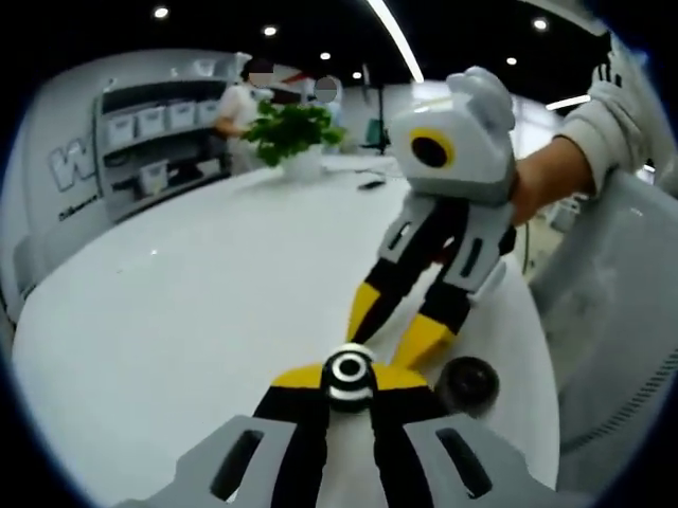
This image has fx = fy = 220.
For the log: distance between the spot at pixel (x=224, y=156) and the spot at pixel (x=370, y=250)?
[1] 74 centimeters
[2] 296 centimeters
[3] 148 centimeters
[4] 590 centimeters
2
Please compare the spot at pixel (x=228, y=101) and the spot at pixel (x=256, y=296) and say which is nearer to the camera.
[1] the spot at pixel (x=228, y=101)
[2] the spot at pixel (x=256, y=296)
2
What distance separates the spot at pixel (x=224, y=156) from the camera?
[1] 113 centimeters
[2] 511 centimeters
[3] 240 centimeters
[4] 1087 centimeters
3
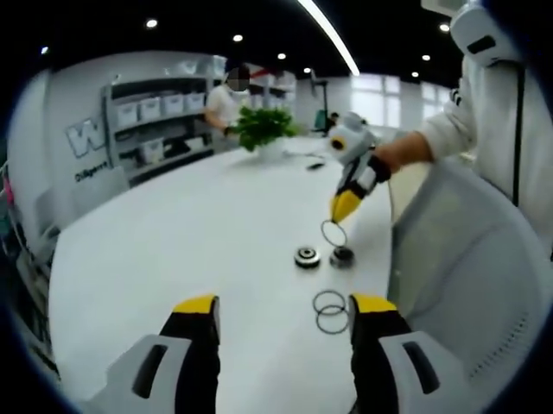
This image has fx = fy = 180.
For the log: distance between the spot at pixel (x=192, y=160) and the spot at pixel (x=410, y=92)?
[1] 265 centimeters
[2] 553 centimeters
2
Please compare the spot at pixel (x=163, y=106) and the spot at pixel (x=192, y=160) and say which is nearer to the camera.
[1] the spot at pixel (x=163, y=106)
[2] the spot at pixel (x=192, y=160)
1
What distance separates the spot at pixel (x=133, y=137) from the camera?
[1] 306 centimeters
[2] 177 centimeters
2
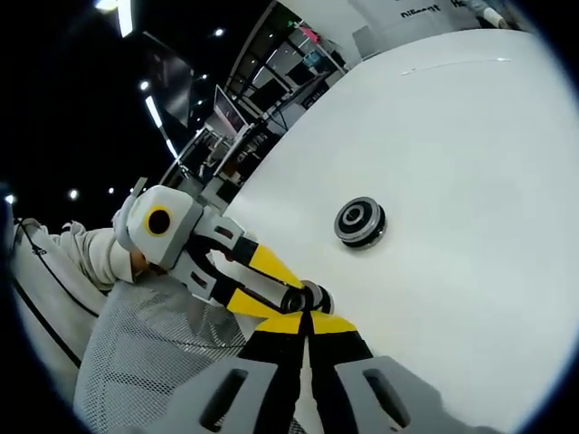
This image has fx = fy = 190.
For the log: distance between the spot at pixel (x=404, y=81) and the spot at pixel (x=175, y=161)?
[1] 393 centimeters
[2] 591 centimeters
[3] 889 centimeters
2
Please compare the spot at pixel (x=175, y=161) and the spot at pixel (x=404, y=81) and say which is nearer to the camera.
[1] the spot at pixel (x=404, y=81)
[2] the spot at pixel (x=175, y=161)
1
What distance separates the spot at pixel (x=427, y=268) from the camera?
[1] 10 centimeters
[2] 18 centimeters
1
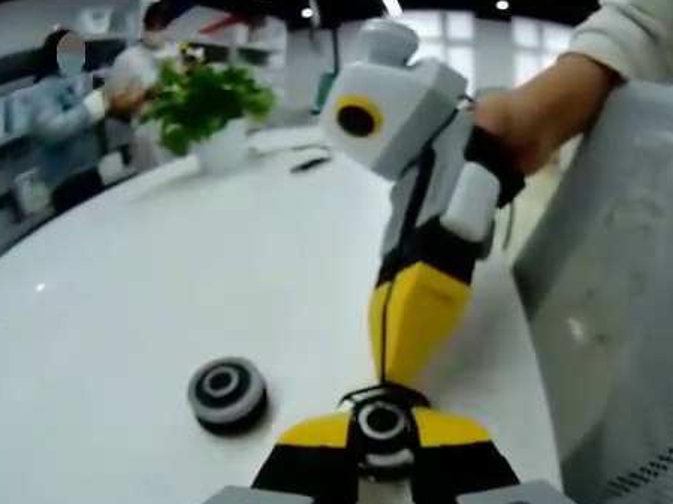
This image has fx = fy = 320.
For the log: distance between the spot at pixel (x=530, y=30) and the spot at pixel (x=495, y=325)?
[1] 574 centimeters
[2] 934 centimeters
[3] 1518 centimeters
1
Please compare the spot at pixel (x=156, y=401) and the spot at pixel (x=495, y=325) and say which is nearer to the camera.
[1] the spot at pixel (x=156, y=401)
[2] the spot at pixel (x=495, y=325)
1
What distance separates the spot at pixel (x=530, y=30) from the camera?
[1] 176 centimeters
[2] 1379 centimeters
[3] 350 centimeters
[4] 694 centimeters
3
